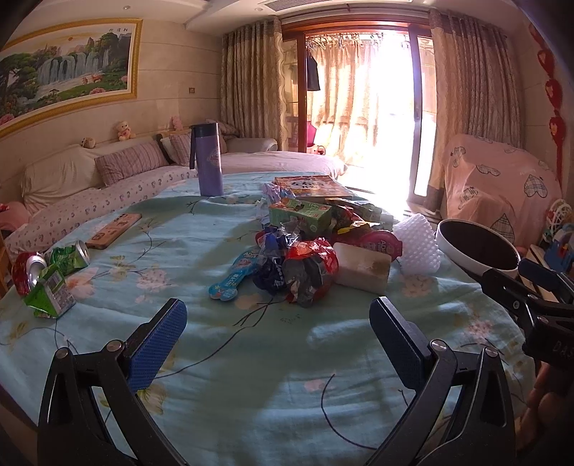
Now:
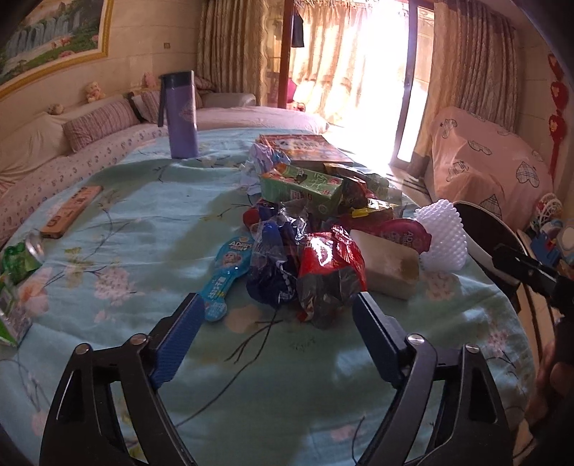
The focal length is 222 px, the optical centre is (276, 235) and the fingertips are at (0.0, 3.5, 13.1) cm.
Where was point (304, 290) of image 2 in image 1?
[289, 277]
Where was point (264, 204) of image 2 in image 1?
[271, 228]
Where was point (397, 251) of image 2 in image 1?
[372, 256]
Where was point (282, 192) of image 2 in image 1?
[284, 218]
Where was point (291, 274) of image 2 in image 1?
[282, 267]
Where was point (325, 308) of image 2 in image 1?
[310, 295]
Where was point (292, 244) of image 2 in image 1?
[285, 248]
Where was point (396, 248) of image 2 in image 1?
[372, 254]
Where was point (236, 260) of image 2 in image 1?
[247, 263]
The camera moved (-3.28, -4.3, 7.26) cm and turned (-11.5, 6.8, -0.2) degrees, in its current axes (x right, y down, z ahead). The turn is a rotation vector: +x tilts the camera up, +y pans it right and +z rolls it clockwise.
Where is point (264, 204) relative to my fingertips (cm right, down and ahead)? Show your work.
Same point in image 1: (271, 228)
Lens distortion: small
Corrected for the turn = (271, 228) rotated by (11.5, -6.8, 0.2) degrees = (244, 182)
Shift in y = 182 - 204 = -22 px
Pixels from centre = 182 - 235 = -53 px
Depth = (focal length × move down - pixels from centre × move ahead) / shift = (222 × (-4.3) - (-53) × 7.26) / (-22) = (-954.6 - (-384.78)) / (-22) = -569.82 / (-22) = 25.9 cm
Right of the camera = (x - centre x) × depth / focal length = (264 - 276) × 25.9 / 222 = -1.4 cm
Down from the camera = (y - centre y) × depth / focal length = (204 - 235) × 25.9 / 222 = -3.6 cm
Offset = (right, down, depth) - fingertips = (-1.4, -3.6, 25.9) - (0.0, 3.5, 13.1) = (-1.4, -7.1, 12.8) cm
Would closing now pinch that exact spot? no
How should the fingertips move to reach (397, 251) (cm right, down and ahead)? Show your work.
Same point in image 1: (372, 256)
Lens distortion: too large to triangulate
Depth ≈ 19.5 cm
Right of the camera ≈ 12.0 cm
Down from the camera ≈ 1.6 cm
Offset = (right, down, depth) - fingertips = (12.0, 1.6, 19.5) - (0.0, 3.5, 13.1) = (12.0, -1.9, 6.4) cm
Would closing now pinch that exact spot? no
